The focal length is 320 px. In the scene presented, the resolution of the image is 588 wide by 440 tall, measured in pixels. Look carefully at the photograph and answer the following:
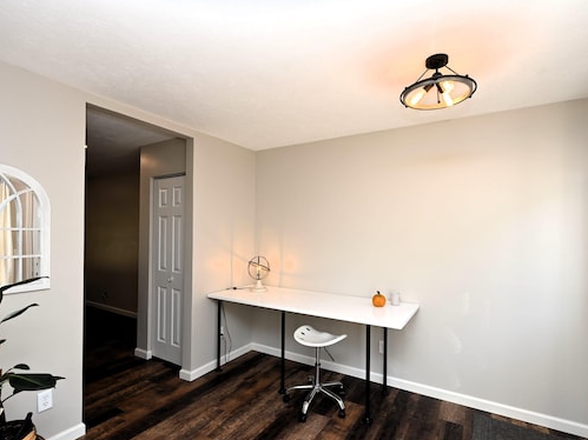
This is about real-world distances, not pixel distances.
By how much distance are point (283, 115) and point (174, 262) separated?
1.97 meters

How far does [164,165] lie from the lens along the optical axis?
3.64m

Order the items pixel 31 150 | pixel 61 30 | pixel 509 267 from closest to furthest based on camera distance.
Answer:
pixel 61 30 → pixel 31 150 → pixel 509 267

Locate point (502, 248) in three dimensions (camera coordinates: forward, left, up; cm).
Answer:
(254, -172, -24)

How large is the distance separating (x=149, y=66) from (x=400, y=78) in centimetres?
159

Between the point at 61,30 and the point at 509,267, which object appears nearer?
the point at 61,30

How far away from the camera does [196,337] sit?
3218mm

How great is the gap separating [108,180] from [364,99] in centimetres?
502

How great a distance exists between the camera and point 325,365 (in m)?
3.38

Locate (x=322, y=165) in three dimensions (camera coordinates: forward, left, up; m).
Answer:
(3.52, -0.32, 0.60)

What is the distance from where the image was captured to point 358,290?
3.23 m

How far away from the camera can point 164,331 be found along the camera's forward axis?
359 cm

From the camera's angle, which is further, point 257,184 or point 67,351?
point 257,184

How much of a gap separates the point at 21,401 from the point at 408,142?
3.52 meters

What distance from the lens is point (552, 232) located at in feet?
7.76

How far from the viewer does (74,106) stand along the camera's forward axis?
2.33 m

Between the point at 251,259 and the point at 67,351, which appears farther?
the point at 251,259

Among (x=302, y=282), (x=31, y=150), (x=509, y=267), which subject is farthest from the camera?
(x=302, y=282)

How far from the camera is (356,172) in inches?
130

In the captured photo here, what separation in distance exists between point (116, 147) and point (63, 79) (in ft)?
6.09

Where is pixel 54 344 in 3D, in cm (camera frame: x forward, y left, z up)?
(219, 162, -85)

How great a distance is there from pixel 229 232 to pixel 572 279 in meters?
3.14

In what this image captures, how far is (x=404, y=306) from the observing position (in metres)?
2.83
